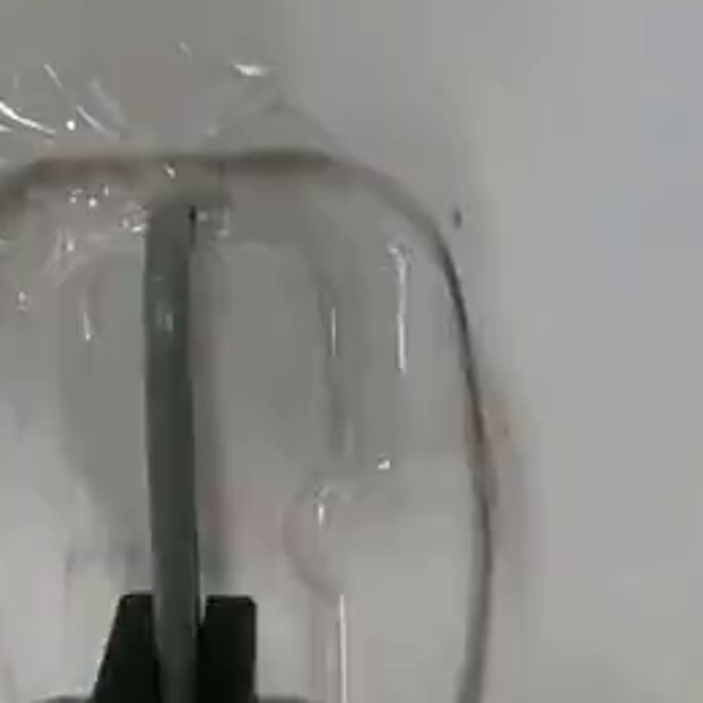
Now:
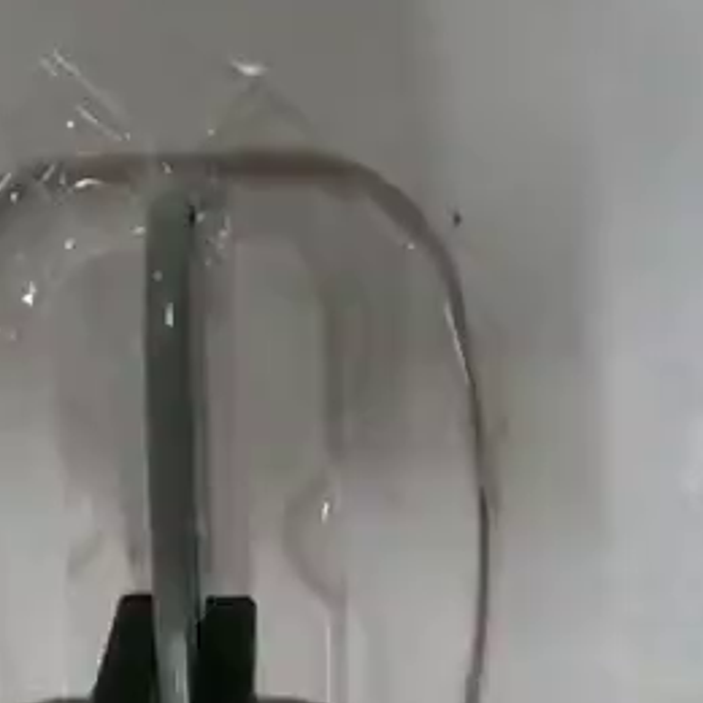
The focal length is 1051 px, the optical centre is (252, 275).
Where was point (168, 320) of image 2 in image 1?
moved
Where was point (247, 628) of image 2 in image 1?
on the gripper
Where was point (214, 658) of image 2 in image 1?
on the gripper
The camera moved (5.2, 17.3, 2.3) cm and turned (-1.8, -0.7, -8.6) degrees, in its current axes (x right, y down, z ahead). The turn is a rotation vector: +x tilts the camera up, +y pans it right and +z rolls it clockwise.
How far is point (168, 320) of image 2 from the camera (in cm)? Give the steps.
Match in image 1: it moved, so can't triangulate
Depth ≈ 17.0 cm
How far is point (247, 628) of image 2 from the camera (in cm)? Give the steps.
Match in image 1: it moves with the camera, so can't triangulate
Depth ≈ 13.7 cm
